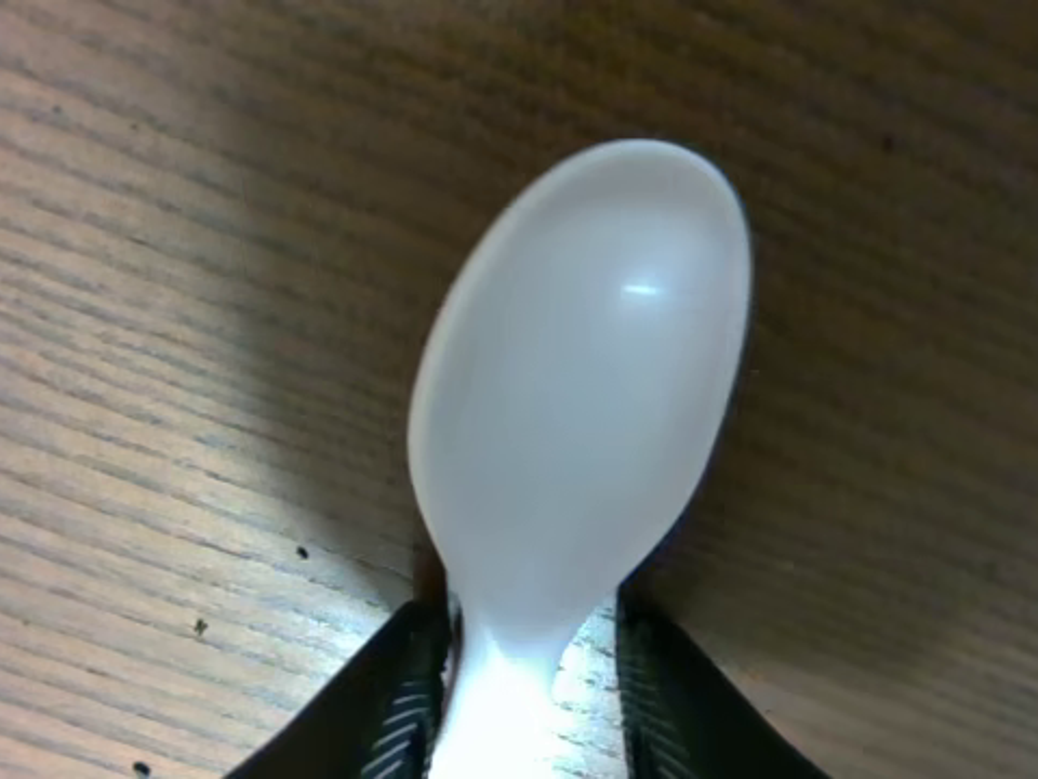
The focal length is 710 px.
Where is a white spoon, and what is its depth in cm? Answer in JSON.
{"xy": [587, 336], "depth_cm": 7.5}
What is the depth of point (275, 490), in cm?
9.0
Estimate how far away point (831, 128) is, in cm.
7.0
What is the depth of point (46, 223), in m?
0.08
